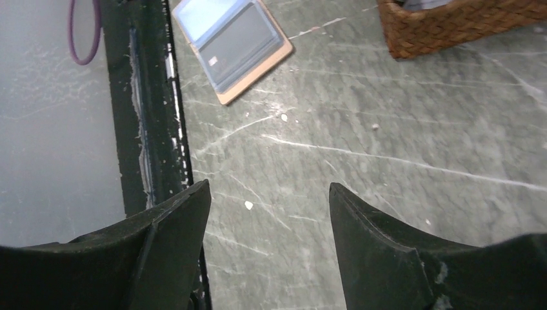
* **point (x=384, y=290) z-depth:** 7.2 centimeters
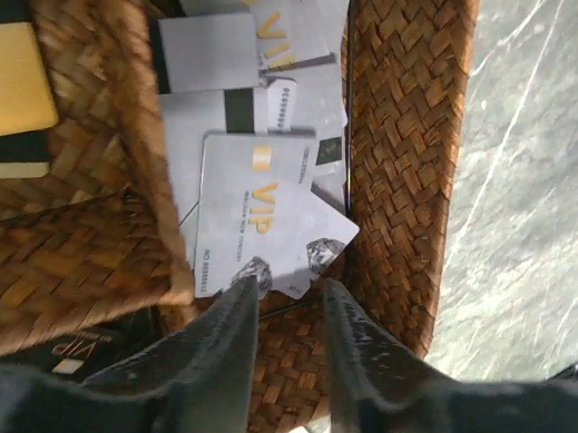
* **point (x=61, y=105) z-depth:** 18.5 centimeters
